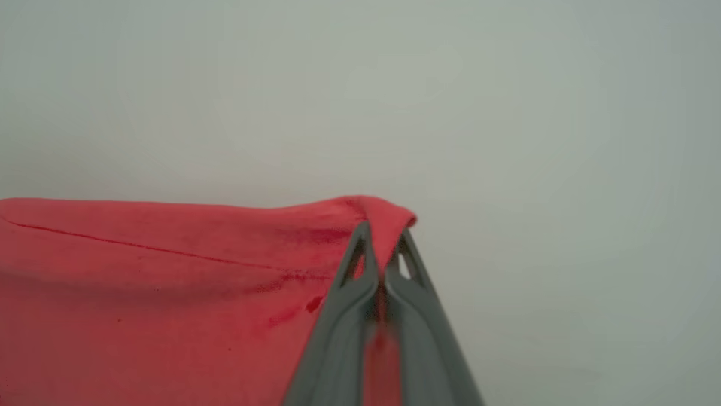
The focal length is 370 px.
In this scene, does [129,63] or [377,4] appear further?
[129,63]

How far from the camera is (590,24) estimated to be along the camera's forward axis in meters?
0.248

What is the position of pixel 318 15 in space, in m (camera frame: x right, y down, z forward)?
(-0.029, -0.132, 0.262)

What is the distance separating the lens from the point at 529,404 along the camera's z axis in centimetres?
34.9

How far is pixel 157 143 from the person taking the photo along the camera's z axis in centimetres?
31.4

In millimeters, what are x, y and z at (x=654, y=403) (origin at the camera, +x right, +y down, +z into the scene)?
(278, 190, 323)

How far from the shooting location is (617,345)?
0.308 m

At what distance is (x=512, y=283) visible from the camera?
0.997 ft

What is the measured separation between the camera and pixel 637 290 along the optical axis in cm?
28.6

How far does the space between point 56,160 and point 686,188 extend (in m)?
0.522

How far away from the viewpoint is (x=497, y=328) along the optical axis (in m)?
0.323

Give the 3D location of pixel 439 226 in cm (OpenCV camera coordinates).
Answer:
(6.5, 1.9, 29.7)

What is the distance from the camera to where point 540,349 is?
1.060 ft

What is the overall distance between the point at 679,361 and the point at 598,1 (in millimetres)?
310

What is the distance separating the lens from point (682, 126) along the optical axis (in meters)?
0.241

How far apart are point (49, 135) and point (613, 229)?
48.2 centimetres

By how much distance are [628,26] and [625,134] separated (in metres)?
0.075

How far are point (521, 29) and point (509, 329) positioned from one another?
0.802 ft

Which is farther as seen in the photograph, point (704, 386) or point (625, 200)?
point (704, 386)

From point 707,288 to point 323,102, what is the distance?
0.339 meters
